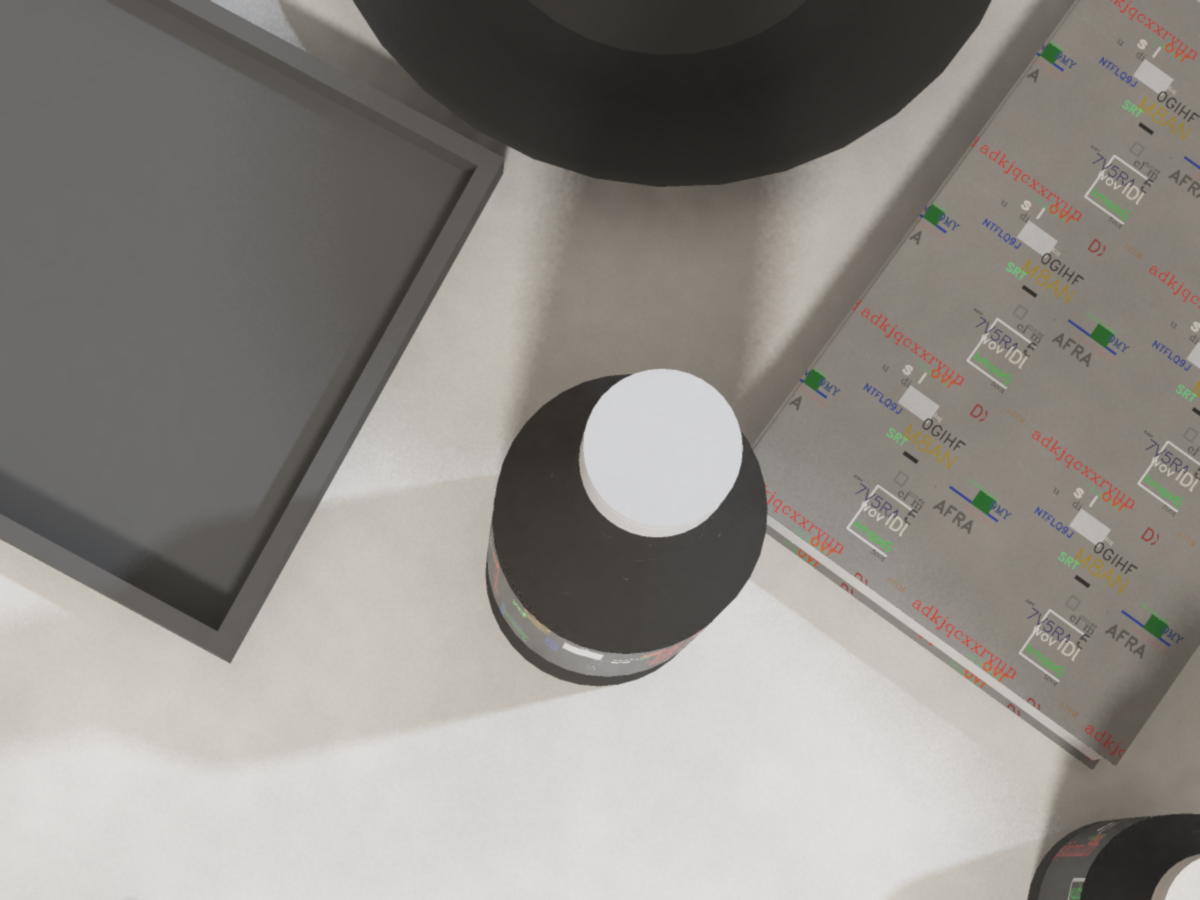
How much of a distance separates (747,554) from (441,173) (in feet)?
0.649

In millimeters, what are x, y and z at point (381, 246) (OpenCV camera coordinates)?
(-58, -54, 789)

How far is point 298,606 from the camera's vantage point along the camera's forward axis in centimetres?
77.7

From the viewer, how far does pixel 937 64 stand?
0.782 m

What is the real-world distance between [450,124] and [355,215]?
0.036 meters

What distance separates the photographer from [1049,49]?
2.562 ft

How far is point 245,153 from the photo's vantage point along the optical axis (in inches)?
31.13

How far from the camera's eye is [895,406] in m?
0.765

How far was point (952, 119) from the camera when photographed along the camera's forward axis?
2.643 feet

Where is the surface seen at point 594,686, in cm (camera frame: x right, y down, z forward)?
(-0.1, 6.2, 77.8)

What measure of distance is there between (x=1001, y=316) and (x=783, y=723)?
121 mm

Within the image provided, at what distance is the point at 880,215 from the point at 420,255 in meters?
0.125

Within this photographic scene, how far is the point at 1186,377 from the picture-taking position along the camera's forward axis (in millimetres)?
770

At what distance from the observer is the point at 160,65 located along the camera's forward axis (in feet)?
2.602

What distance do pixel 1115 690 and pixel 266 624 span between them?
0.727ft

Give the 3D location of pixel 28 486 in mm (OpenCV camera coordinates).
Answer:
(-150, 10, 775)

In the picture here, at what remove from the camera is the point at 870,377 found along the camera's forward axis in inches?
30.14

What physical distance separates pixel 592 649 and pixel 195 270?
186mm
